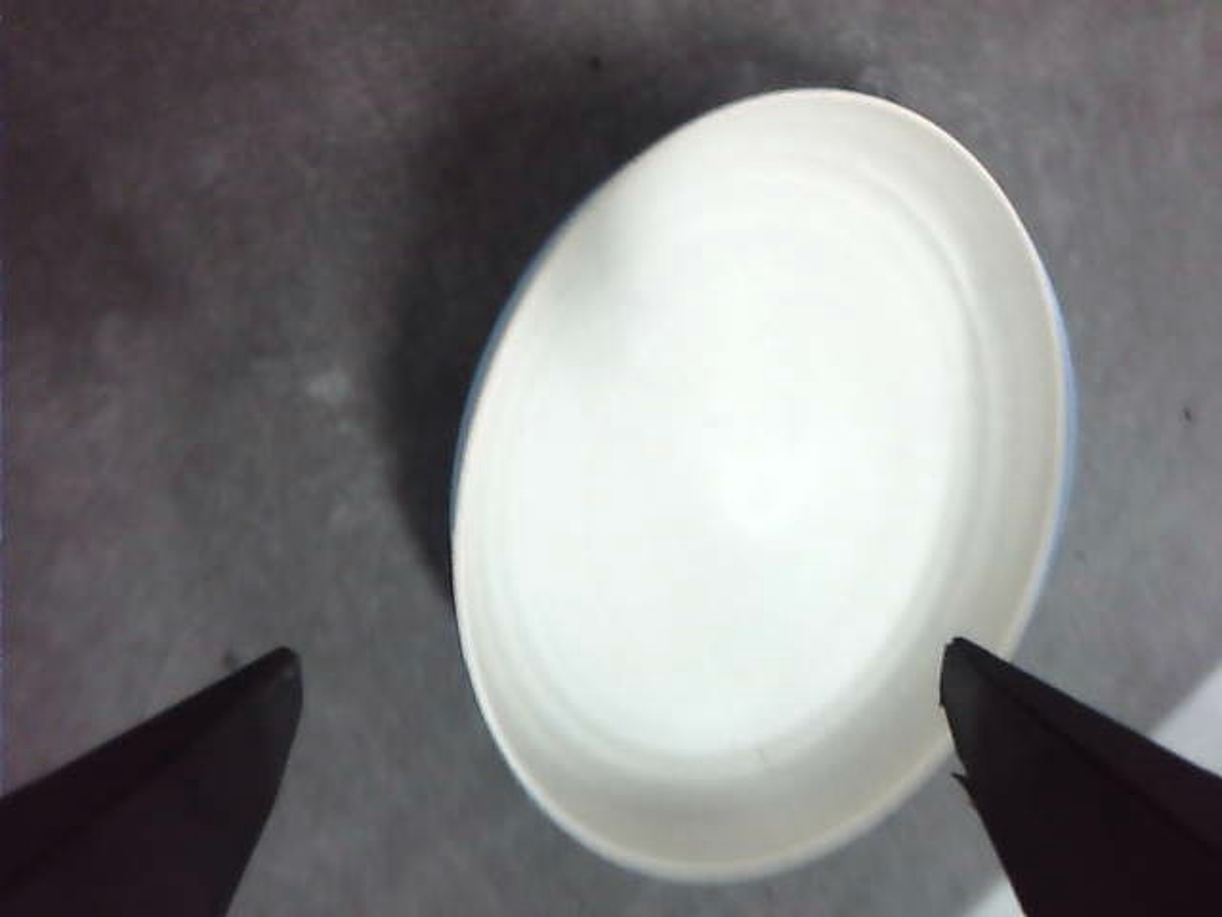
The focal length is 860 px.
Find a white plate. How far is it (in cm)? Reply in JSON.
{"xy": [766, 480], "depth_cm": 24.8}
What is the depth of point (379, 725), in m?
0.220
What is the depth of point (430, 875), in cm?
23.4
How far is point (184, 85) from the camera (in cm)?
17.8
